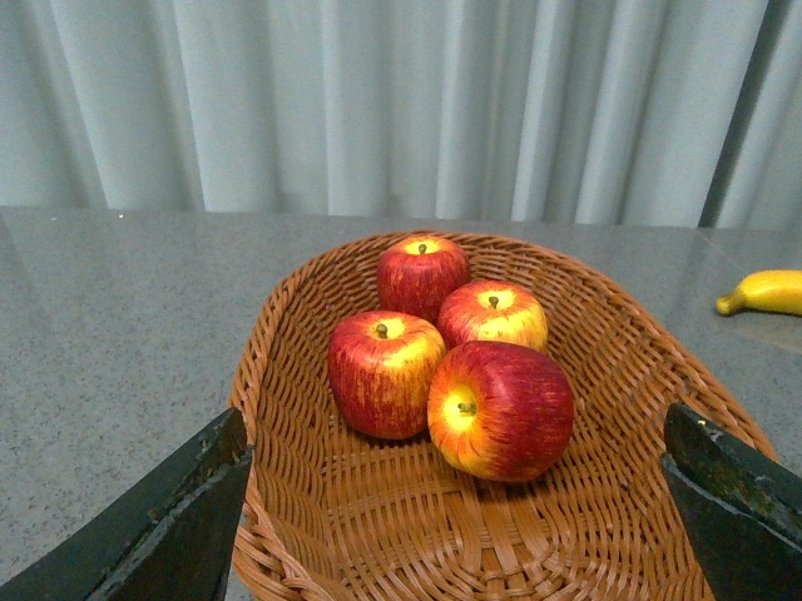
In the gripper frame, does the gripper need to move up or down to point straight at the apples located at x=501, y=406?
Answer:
Down
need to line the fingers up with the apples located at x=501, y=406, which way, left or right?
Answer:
Right
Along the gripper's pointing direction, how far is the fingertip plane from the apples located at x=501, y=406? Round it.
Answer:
9 cm
